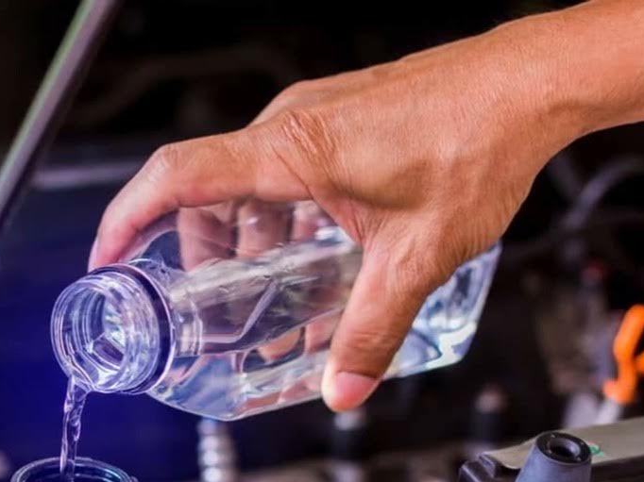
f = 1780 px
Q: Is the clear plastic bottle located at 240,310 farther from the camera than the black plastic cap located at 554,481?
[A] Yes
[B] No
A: [A] Yes
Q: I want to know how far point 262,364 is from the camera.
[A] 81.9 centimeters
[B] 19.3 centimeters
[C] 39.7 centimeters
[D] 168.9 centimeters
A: [A] 81.9 centimeters
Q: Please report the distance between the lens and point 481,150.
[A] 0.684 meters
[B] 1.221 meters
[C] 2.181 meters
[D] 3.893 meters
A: [A] 0.684 meters
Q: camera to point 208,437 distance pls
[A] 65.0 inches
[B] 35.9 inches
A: [B] 35.9 inches
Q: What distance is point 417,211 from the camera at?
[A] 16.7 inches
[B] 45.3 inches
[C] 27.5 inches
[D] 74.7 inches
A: [C] 27.5 inches
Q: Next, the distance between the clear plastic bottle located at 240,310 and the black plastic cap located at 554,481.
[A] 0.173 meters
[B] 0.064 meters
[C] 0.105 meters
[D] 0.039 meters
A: [A] 0.173 meters
